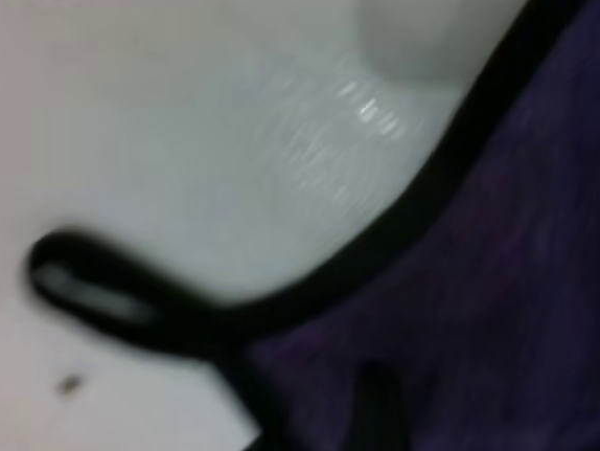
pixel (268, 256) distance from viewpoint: 143mm
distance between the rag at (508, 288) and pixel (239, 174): 62mm
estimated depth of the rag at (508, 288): 132mm
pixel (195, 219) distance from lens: 144mm
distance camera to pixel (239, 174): 141mm
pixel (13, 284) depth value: 152mm
